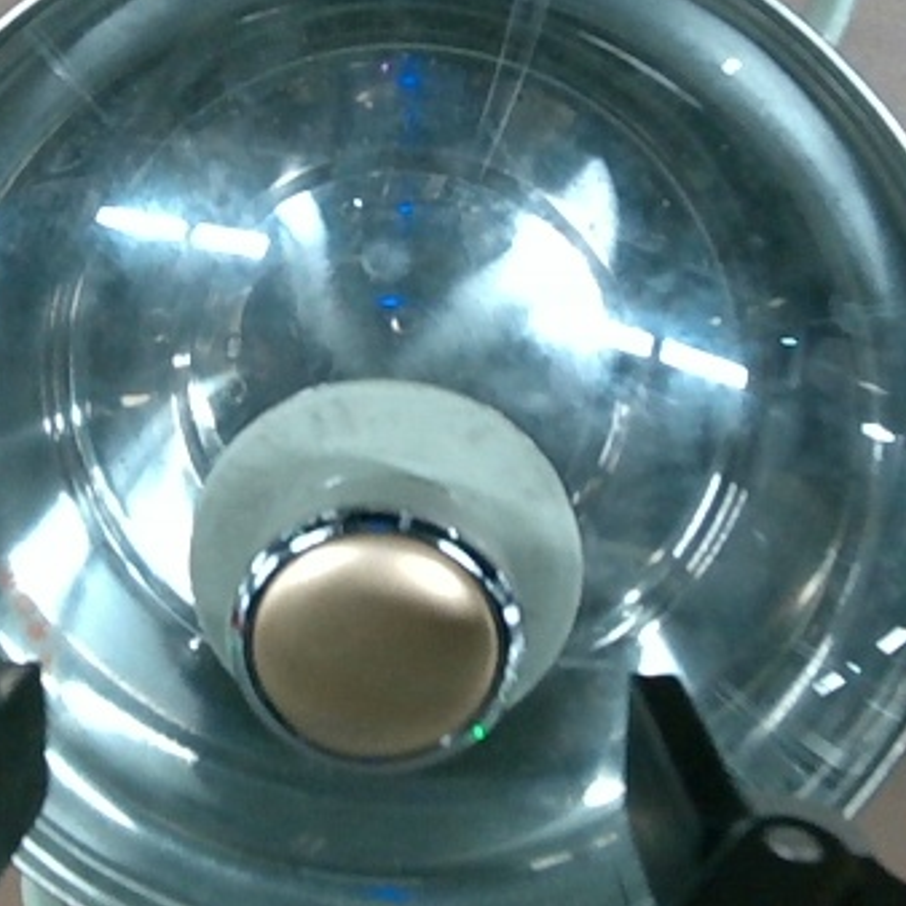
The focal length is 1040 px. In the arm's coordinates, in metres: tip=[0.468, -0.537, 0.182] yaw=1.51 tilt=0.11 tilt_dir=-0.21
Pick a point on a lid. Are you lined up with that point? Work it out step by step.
Lid: at (749, 293)
Spot straight below the gripper: (337, 731)
Gap right in the image: about 0.087 m
Gap up in the image: about 0.056 m
Image right, in the arm's axes = (cos(yaw), sin(yaw)) = (cos(1.51), sin(1.51)) = (0.061, 0.998)
Image up, in the arm's axes = (-sin(yaw), cos(yaw)) = (-0.998, 0.061)
Move = gap right * image right + gap up * image up = 0.087 * (0.061, 0.998) + 0.056 * (-0.998, 0.061) = (-0.051, 0.090) m
Goal = tip + move = (0.468, -0.537) + (-0.051, 0.090) = (0.417, -0.447) m
Length of the move = sqrt((-0.051)^2 + 0.090^2) = 0.103 m
Lined up (within 0.02 m)? 0.103 >= 0.02, so no
